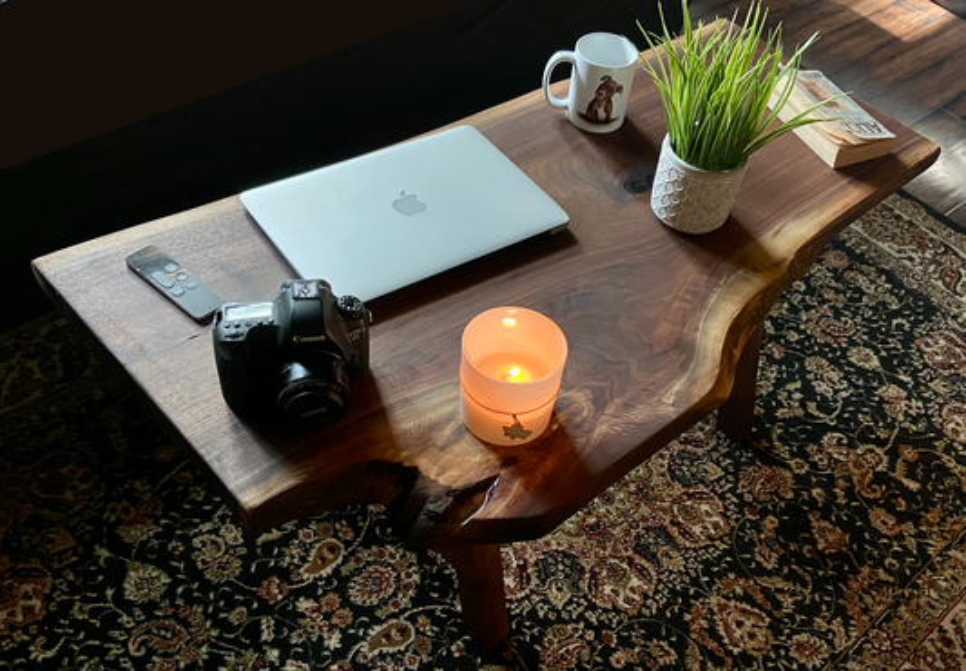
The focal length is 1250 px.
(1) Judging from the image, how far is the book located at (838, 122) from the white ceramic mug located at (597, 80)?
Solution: 0.3 m
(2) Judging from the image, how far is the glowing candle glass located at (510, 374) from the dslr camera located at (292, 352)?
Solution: 0.2 m
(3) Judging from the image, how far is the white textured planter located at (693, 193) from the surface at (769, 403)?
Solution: 0.5 m
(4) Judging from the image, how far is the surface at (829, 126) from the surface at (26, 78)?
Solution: 1.0 m
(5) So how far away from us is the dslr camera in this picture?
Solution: 1.1 m
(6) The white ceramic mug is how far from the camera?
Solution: 1.4 m
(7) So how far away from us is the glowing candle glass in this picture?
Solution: 1.2 m
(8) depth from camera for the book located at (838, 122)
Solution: 1.5 m
